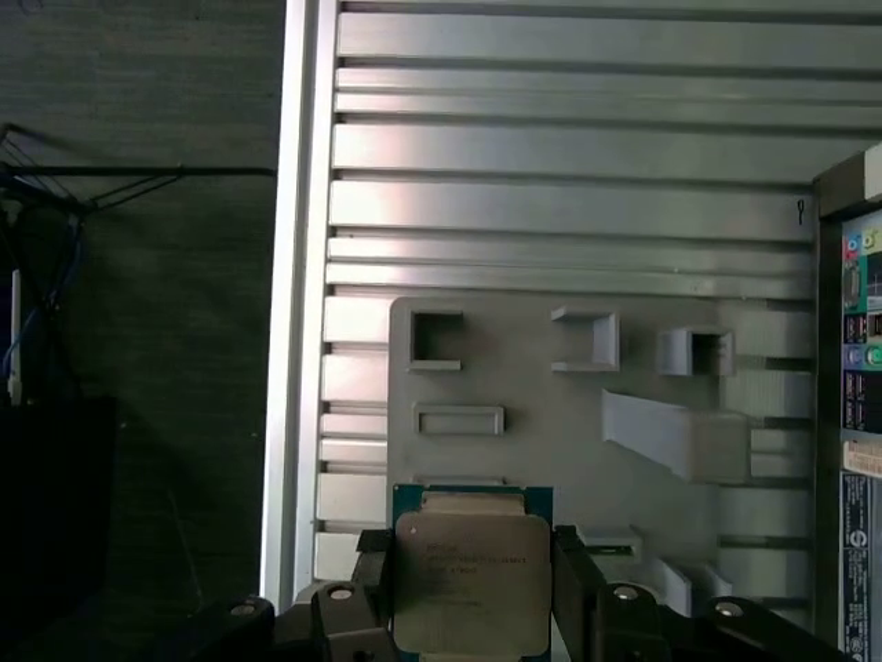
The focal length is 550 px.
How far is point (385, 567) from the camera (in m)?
0.135
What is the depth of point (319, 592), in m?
0.111
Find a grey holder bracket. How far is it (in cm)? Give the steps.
Position in the image: (703, 447)
Endpoints: (669, 471), (680, 407)
Span in pixels = sqrt((680 - 669)^2 + (471 - 407)^2) = 65 px
True span: about 2.8 cm
Depth = focal length * true span / span in pixels = 550 * 2.8 / 65 = 23.7 cm
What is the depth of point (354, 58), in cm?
38.3
